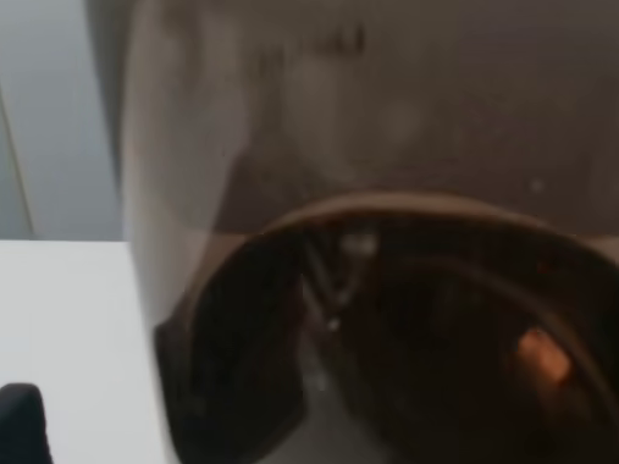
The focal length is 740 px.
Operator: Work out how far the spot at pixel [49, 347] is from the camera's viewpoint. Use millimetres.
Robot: It's 306 mm away.
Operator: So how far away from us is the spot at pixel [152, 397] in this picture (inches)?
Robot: The camera is 11.2 in from the spot at pixel [152, 397].
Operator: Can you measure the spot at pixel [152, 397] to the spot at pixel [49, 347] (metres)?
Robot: Around 0.054 m, point to point.
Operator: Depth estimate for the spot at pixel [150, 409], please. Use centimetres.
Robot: The depth is 27.9 cm.
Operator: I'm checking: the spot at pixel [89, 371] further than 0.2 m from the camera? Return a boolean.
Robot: true
